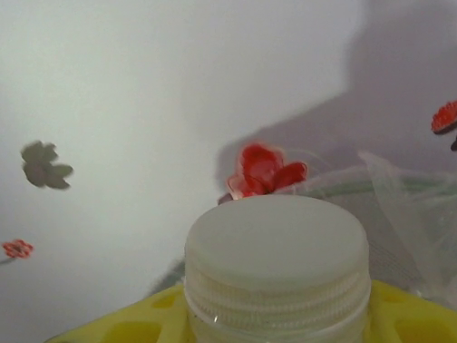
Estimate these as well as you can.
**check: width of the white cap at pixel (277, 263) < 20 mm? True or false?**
False.

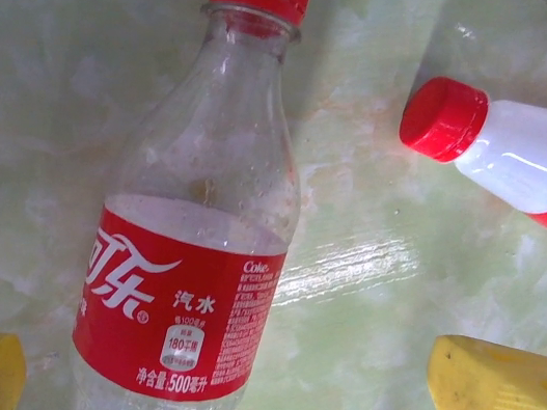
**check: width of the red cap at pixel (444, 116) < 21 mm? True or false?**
False.

